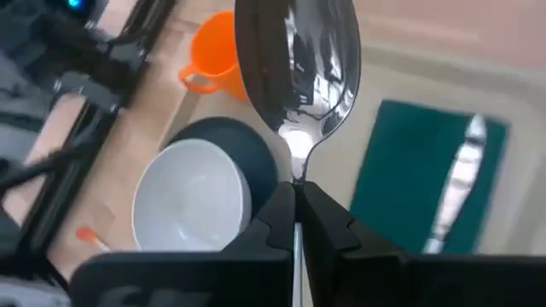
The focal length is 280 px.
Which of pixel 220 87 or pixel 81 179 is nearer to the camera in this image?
pixel 220 87

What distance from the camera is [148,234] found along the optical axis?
1.094 feet

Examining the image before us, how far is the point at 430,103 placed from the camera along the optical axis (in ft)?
1.044

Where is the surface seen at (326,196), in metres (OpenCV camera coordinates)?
(0.018, 0.015, 0.091)

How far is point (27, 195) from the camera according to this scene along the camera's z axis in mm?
518

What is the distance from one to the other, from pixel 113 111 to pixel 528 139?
1.892ft

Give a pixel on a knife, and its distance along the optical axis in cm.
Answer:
(457, 178), 28.7 cm

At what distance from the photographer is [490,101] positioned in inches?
11.18

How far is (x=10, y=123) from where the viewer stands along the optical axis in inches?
53.05

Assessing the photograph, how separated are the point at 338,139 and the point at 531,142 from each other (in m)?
0.192

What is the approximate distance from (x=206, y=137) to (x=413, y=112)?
271 mm

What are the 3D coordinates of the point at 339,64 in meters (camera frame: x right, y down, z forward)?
(0.025, -0.032, 0.101)

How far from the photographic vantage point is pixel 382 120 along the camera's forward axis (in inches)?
12.97

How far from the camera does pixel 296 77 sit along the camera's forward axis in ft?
0.333

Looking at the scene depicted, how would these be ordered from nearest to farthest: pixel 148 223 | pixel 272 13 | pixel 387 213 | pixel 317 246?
pixel 317 246 → pixel 272 13 → pixel 387 213 → pixel 148 223

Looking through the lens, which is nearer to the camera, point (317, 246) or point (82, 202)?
point (317, 246)

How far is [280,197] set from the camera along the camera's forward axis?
8.9 cm

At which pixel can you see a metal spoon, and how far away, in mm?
(298, 69), 101 mm

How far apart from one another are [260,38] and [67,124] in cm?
59.8
